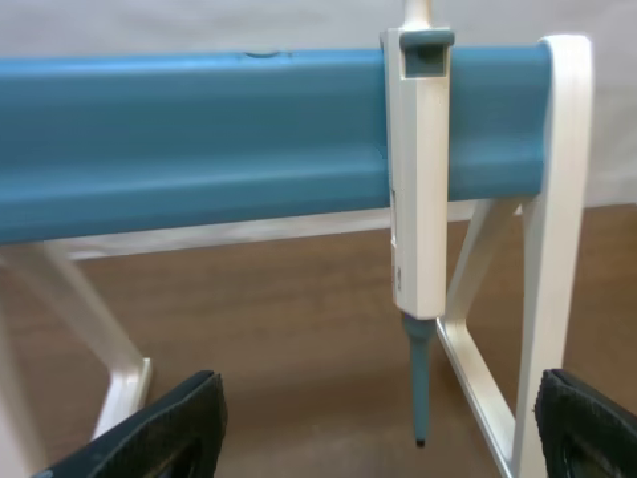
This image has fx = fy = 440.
Along the direction of approach, how far does the white pipette at column 416, row 187 lie ahead of the tips?
110 millimetres
Please tell me how far I should go up or down in the gripper's frame to center on the white pipette at column 416, row 187.
up by 7 millimetres
Should the TCP slide left or right to align with the white pipette at column 416, row 187?
right
